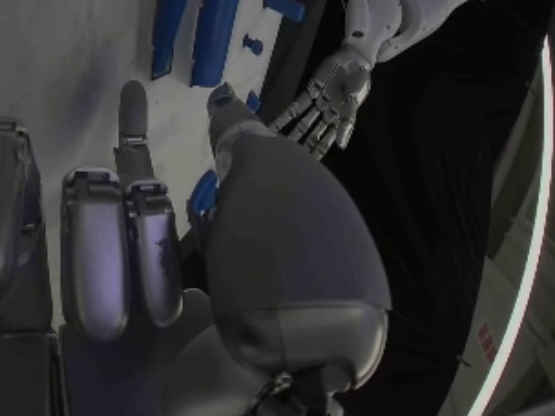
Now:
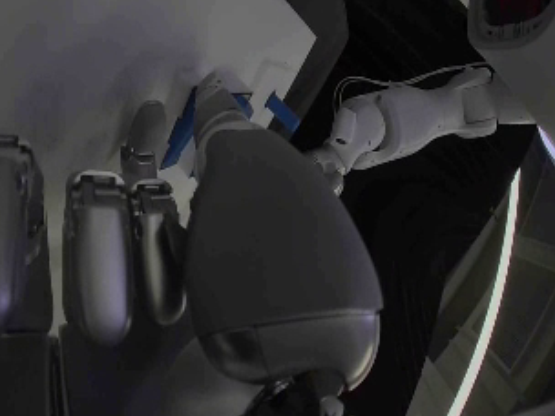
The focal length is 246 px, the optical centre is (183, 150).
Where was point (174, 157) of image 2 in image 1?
[165, 62]
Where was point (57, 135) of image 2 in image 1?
[22, 53]
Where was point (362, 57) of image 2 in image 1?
out of view
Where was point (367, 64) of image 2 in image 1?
out of view
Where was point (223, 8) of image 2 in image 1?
out of view
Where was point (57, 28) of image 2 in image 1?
out of view
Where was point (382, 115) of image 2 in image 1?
out of view
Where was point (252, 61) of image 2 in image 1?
out of view
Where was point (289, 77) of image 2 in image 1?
out of view
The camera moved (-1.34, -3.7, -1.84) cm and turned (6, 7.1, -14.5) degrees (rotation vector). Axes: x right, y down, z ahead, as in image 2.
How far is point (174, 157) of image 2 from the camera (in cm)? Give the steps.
Same point in image 1: (165, 62)
Lens distortion: too large to triangulate
Depth by eye ≈ 17.2 cm
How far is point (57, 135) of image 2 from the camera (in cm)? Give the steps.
Same point in image 1: (22, 53)
Lens distortion: too large to triangulate
Depth by eye ≈ 10.3 cm
